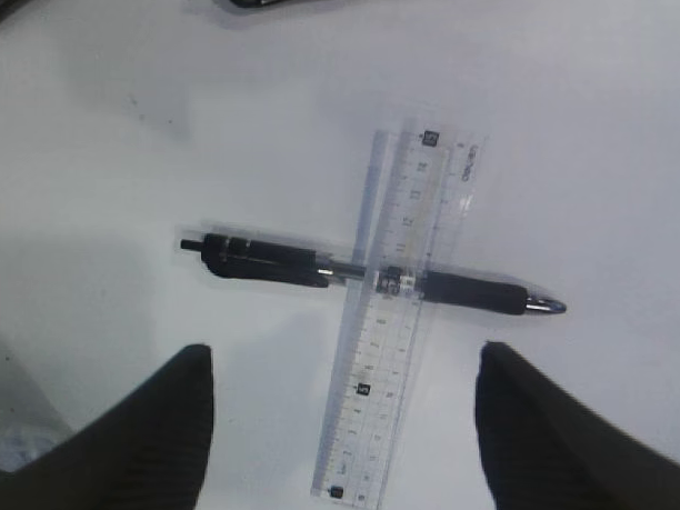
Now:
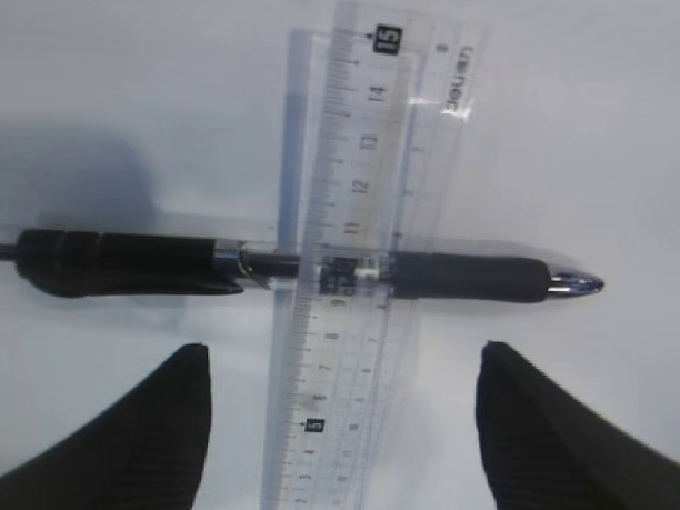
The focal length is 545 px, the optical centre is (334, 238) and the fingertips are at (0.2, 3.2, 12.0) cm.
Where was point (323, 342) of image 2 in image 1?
[375, 325]
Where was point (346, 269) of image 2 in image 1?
[394, 275]
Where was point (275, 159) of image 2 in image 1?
[358, 203]
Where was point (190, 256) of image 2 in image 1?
[300, 258]
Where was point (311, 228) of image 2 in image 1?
[376, 245]
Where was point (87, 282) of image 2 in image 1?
[238, 269]
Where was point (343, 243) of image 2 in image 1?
[395, 257]
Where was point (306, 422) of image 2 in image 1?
[357, 386]
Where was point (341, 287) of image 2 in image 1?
[390, 287]
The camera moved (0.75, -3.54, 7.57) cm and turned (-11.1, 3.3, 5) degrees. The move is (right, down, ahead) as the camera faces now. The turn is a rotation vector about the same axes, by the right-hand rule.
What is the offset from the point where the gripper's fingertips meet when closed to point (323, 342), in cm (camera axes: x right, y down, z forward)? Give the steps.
In image 1: (375, 325)
Lens distortion: small
Without the rotation = (375, 325) rotated by (11.1, -3.3, -5) degrees = (346, 216)
Parallax in y = 216 - 342 = -126 px
Pixels from centre = 216 - 238 = -22 px
Depth = (focal length * move down - pixels from centre * move ahead) / parallax = (545 * (-3.54) - (-22) * 7.57) / (-126) = (-1929.3 - (-166.54)) / (-126) = -1762.76 / (-126) = 14.0 cm
Right of the camera = (x - centre x) * depth / focal length = (323 - 334) * 14.0 / 545 = -0.3 cm
Down from the camera = (y - centre y) * depth / focal length = (342 - 238) * 14.0 / 545 = 2.7 cm
Offset = (right, down, depth) - fingertips = (-0.3, 2.7, 14.0) - (0.2, 3.2, 12.0) = (-0.5, -0.5, 2.0) cm
Between the fingers? no
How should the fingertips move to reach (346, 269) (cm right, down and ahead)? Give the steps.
In image 1: (394, 275)
Lens distortion: small
Without the rotation = (394, 275) rotated by (11.1, -3.3, -5) degrees = (361, 165)
Parallax in y = 165 - 269 = -104 px
Pixels from centre = 165 - 238 = -73 px
Depth = (focal length * move down - pixels from centre * move ahead) / parallax = (545 * (-3.54) - (-73) * 7.57) / (-104) = (-1929.3 - (-552.61)) / (-104) = -1376.69 / (-104) = 13.2 cm
Right of the camera = (x - centre x) * depth / focal length = (346 - 334) * 13.2 / 545 = 0.3 cm
Down from the camera = (y - centre y) * depth / focal length = (269 - 238) * 13.2 / 545 = 0.8 cm
Offset = (right, down, depth) - fingertips = (0.3, 0.8, 13.2) - (0.2, 3.2, 12.0) = (0.1, -2.4, 1.2) cm
Between the fingers? no
